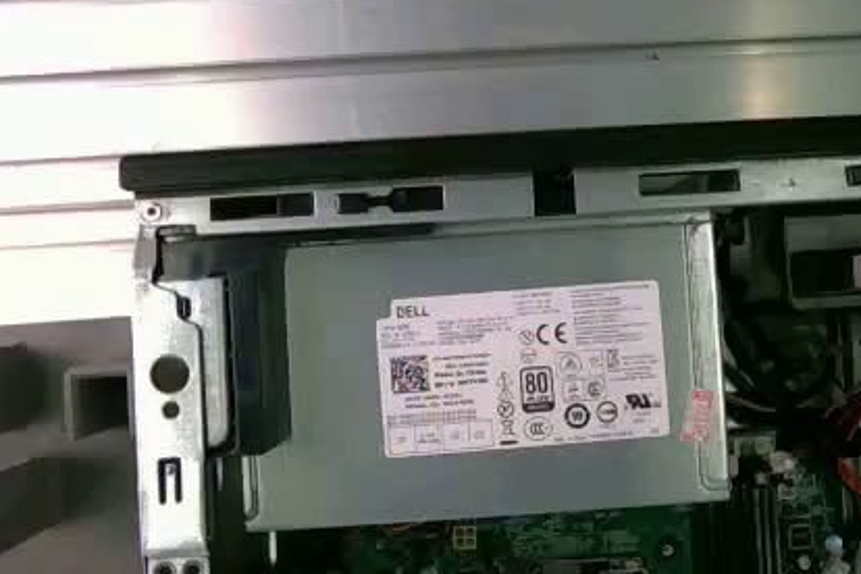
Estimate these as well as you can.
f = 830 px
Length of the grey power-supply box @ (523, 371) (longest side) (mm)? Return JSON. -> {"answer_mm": 117}
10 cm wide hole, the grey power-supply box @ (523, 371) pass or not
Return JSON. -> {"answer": true}
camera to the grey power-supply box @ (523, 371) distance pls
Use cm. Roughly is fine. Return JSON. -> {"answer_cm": 22}
